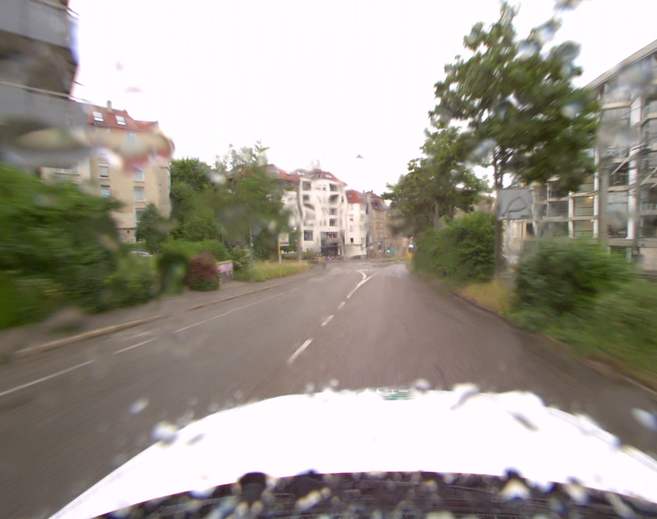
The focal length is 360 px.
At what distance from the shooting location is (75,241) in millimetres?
10798

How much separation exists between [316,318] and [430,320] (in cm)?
295

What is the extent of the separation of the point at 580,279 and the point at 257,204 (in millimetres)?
35439

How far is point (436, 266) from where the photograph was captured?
69.1 feet

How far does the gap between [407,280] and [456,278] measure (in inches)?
374

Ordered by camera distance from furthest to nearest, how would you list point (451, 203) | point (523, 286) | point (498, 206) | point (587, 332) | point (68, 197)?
point (451, 203) > point (68, 197) > point (498, 206) > point (523, 286) > point (587, 332)

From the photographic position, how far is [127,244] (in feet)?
41.7

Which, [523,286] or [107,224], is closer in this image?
[523,286]

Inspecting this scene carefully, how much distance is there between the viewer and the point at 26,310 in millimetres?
9127

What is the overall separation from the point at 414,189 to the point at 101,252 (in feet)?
49.9

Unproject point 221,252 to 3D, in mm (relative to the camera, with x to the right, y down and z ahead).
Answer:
(-6075, -424, 22406)

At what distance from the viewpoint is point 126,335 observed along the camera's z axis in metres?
8.84

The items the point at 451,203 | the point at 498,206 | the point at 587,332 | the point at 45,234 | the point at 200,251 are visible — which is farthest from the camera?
the point at 451,203

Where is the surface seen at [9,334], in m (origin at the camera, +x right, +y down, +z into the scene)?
(-6.61, 1.55, 8.70)

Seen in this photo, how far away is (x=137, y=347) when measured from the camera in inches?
292

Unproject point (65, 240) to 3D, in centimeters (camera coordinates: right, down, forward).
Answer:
(-711, -54, 1109)

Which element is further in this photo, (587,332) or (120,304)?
(120,304)

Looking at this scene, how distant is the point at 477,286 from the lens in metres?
11.6

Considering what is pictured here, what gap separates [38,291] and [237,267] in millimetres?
14244

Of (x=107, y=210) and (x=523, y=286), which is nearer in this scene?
(x=523, y=286)

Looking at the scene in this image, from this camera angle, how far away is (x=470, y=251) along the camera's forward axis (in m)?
13.6

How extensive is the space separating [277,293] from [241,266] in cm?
631

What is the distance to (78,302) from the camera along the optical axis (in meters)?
10.6
